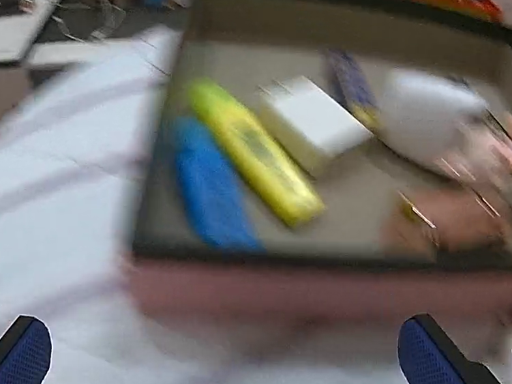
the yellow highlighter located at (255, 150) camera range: 223 mm.
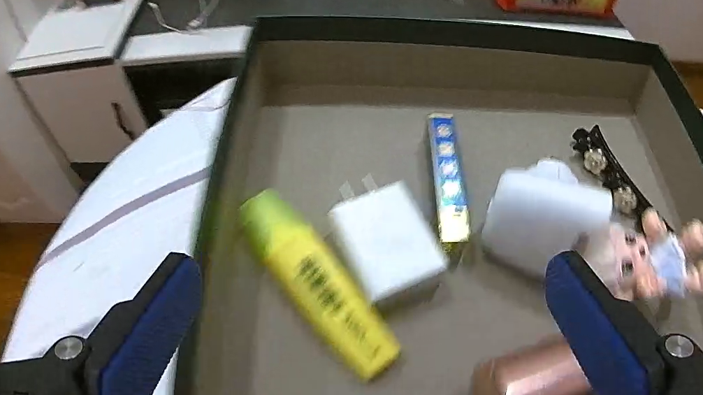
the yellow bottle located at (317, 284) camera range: 186 mm.
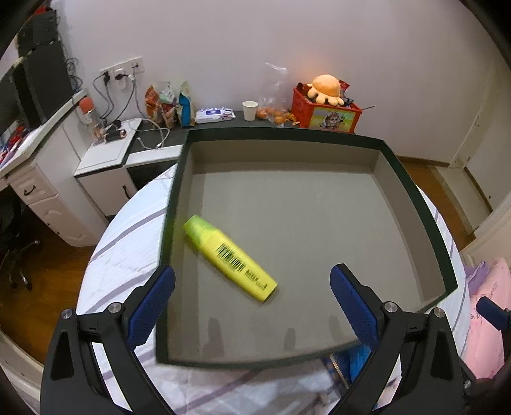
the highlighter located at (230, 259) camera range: 173 mm.
